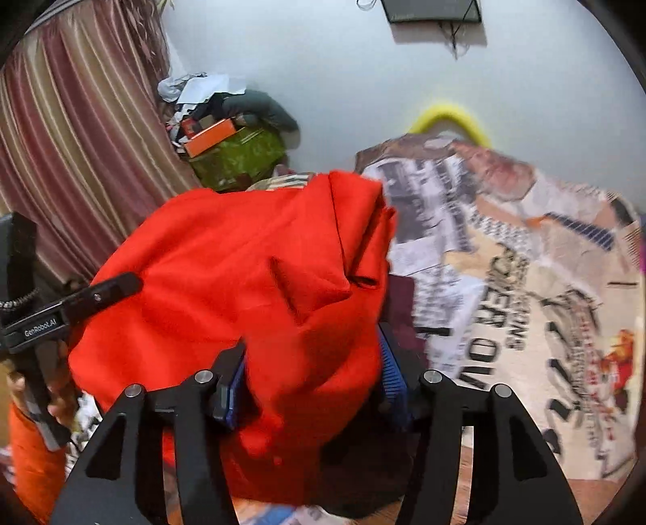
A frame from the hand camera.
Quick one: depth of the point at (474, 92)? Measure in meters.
0.717 meters
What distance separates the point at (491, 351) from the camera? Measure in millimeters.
197 millimeters
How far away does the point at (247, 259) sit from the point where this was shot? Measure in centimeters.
12.9 centimeters
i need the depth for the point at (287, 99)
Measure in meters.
1.253 meters
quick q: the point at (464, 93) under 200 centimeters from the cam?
yes
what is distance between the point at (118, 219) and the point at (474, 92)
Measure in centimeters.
194.6 centimeters
